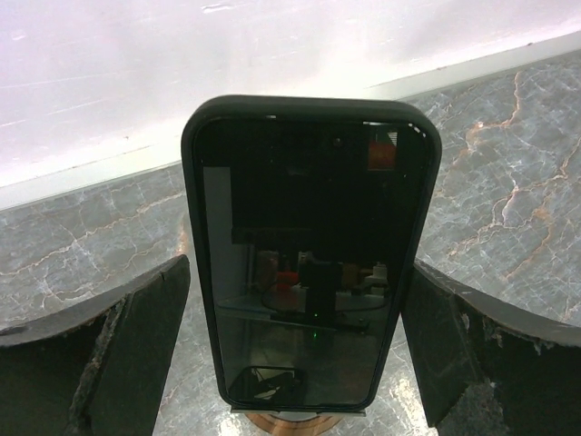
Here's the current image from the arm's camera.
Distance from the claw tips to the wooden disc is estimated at 14 centimetres.
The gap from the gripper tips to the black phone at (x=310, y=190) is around 5 centimetres.
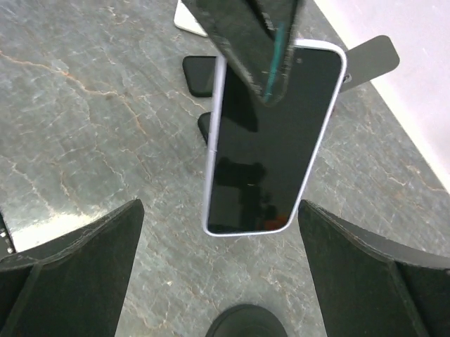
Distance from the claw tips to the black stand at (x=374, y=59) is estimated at 42 centimetres.
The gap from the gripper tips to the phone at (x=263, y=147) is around 5 centimetres.
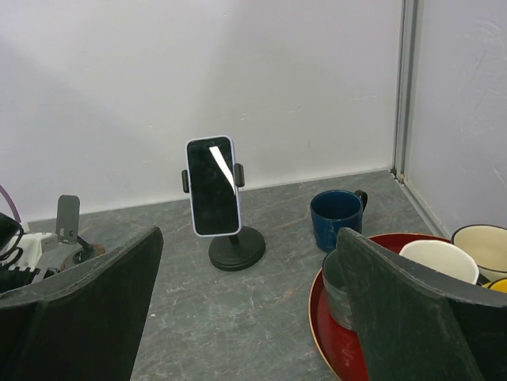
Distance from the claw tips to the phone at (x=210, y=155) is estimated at 33 centimetres.
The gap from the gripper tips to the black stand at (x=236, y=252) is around 45 centimetres.
